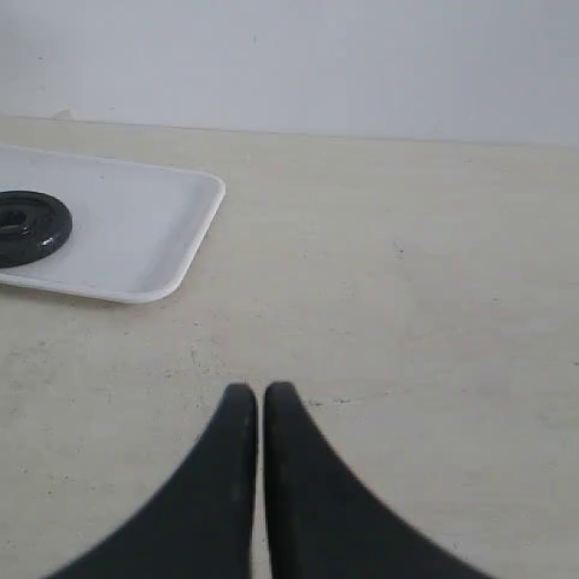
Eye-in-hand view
The off-center distance of the plate at (7, 229) from the gripper centerline is 18.7 centimetres left.
Along the tool axis, the plate at (7, 229) sits beyond the tool tip by 32.4 centimetres.
